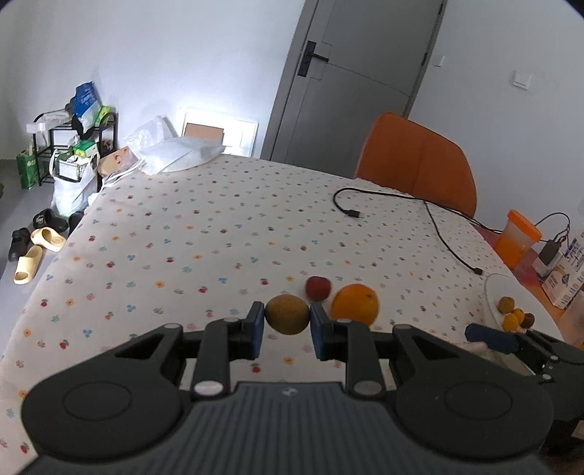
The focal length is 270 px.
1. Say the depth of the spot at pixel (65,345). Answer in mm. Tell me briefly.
Along the camera's viewing axis, the spot at pixel (65,345) is 134 millimeters out.
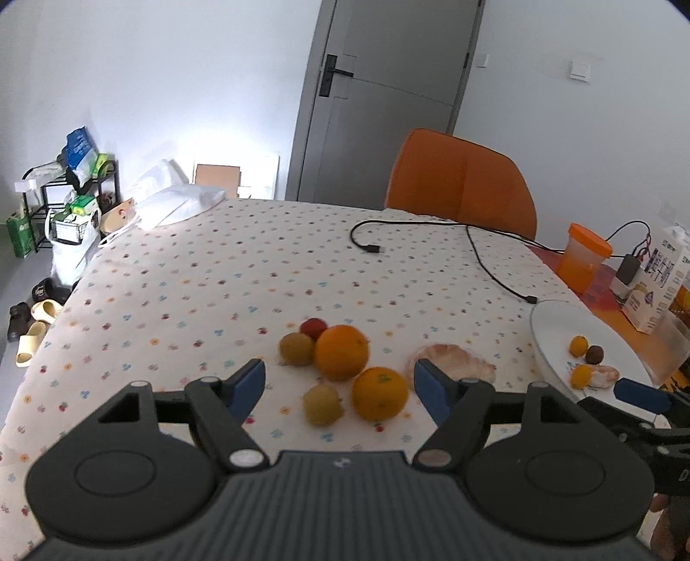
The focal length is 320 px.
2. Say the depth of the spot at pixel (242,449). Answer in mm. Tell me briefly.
Along the camera's viewing axis, the spot at pixel (242,449) is 62 millimeters out.
